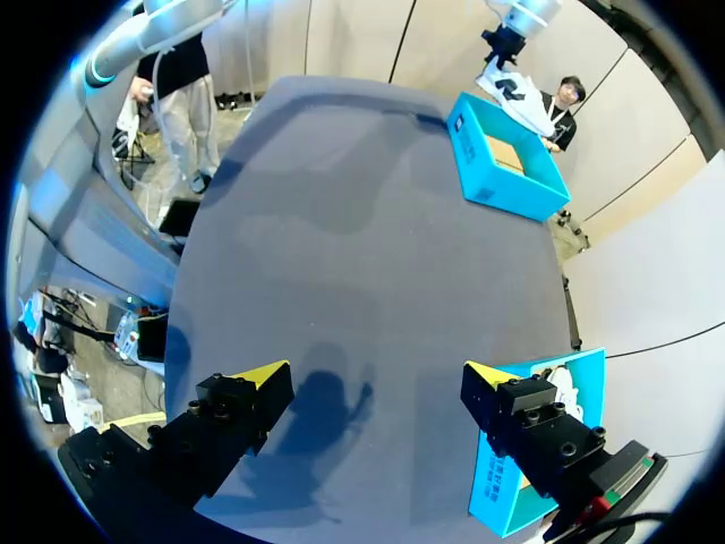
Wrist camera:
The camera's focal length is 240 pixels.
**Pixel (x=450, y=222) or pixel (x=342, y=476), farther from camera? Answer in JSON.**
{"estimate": "pixel (x=450, y=222)"}

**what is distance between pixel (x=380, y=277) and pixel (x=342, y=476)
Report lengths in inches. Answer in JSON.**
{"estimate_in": 15.3}

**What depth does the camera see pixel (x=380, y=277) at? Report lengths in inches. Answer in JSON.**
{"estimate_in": 17.8}

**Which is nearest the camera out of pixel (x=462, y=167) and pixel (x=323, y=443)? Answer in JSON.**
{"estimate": "pixel (x=323, y=443)"}

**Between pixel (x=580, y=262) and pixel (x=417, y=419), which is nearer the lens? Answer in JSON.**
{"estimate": "pixel (x=417, y=419)"}

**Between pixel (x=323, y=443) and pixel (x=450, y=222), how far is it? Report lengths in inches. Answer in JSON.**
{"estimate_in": 20.8}

